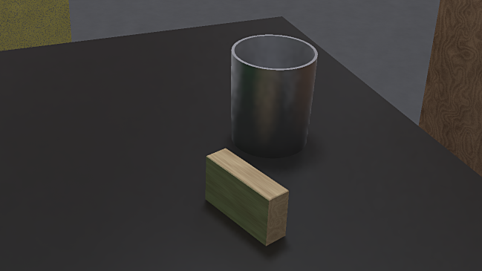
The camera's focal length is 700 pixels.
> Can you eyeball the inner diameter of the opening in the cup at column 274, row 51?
approximately 8.8 cm
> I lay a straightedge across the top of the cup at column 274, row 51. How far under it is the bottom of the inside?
approximately 10.7 cm
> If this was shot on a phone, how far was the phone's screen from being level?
approximately 59°
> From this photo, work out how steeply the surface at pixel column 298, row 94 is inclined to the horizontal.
approximately 88°
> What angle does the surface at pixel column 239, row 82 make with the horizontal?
approximately 89°
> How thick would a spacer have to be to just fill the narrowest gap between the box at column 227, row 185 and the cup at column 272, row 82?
approximately 7.3 cm
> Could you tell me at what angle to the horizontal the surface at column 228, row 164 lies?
approximately 0°
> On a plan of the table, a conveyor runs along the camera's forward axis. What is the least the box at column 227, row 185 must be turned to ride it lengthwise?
approximately 42°
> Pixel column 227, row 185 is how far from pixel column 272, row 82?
approximately 12.6 cm
